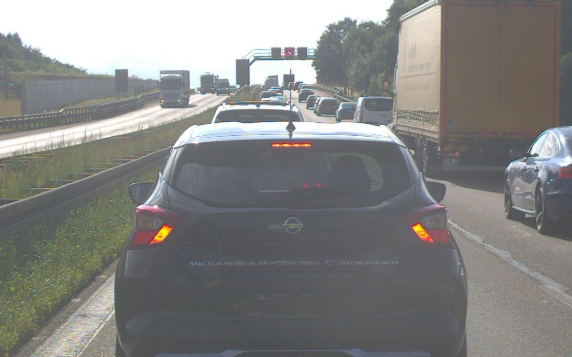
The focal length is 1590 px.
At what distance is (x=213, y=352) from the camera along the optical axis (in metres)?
7.54

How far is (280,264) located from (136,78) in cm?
112

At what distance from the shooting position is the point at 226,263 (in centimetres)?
764

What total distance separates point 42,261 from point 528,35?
21392mm

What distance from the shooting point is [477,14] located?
3339cm

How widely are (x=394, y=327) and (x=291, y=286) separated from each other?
1.73ft

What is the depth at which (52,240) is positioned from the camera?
14949 mm

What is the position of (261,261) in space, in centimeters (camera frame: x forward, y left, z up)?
(751, 11, -39)

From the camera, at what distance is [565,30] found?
3343 cm

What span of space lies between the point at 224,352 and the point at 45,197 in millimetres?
8482

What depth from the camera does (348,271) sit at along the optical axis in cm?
756

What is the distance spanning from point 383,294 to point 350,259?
237 millimetres

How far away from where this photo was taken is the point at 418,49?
33.5 metres

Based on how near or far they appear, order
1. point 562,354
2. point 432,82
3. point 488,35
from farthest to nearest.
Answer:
1. point 432,82
2. point 488,35
3. point 562,354

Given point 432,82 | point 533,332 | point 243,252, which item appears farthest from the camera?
point 432,82

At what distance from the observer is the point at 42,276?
1286 centimetres

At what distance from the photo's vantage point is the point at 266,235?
722cm

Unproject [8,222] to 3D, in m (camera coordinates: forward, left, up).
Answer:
(12.92, 2.23, -0.35)

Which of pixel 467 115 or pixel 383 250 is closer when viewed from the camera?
pixel 383 250

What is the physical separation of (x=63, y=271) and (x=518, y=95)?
69.3ft

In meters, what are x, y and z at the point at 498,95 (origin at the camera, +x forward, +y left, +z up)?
(33.48, -4.48, 1.73)

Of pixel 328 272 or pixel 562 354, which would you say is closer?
pixel 328 272

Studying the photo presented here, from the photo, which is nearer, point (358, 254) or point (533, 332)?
point (358, 254)
